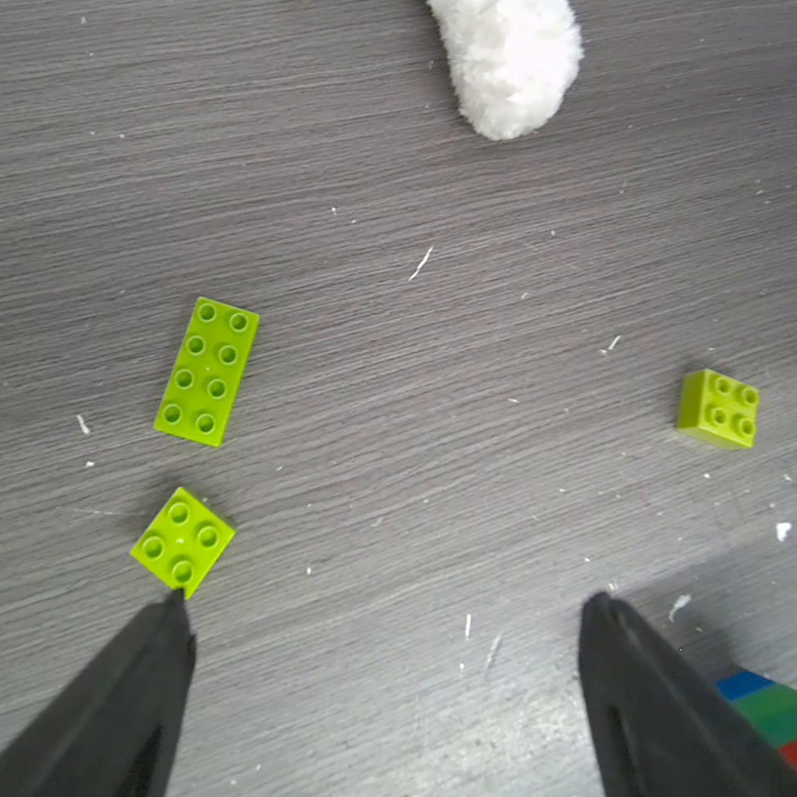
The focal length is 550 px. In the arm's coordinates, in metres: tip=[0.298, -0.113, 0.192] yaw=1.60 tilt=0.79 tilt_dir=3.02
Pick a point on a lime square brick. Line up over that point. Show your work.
Lime square brick: pixel (181, 541)
Going straight down, the gripper lands at: (320, 557)
Offset right in the picture ≈ -0.061 m
Offset up in the picture ≈ 0.008 m
Picture right, in the arm's axes = (cos(yaw), sin(yaw)) = (cos(1.60), sin(1.60)) = (-0.029, 1.000)
Picture up, in the arm's axes = (-sin(yaw), cos(yaw)) = (-1.000, -0.029)
Move = offset right × picture right + offset up × picture up = -0.061 × (-0.029, 1.000) + 0.008 × (-1.000, -0.029) = (-0.006, -0.061) m
Goal = tip + move = (0.298, -0.113) + (-0.006, -0.061) = (0.292, -0.174) m
Length of the move = √((-0.006)² + (-0.061)²) = 0.061 m
Lined up already (within 0.02 m)? 0.061 ≥ 0.02, so no
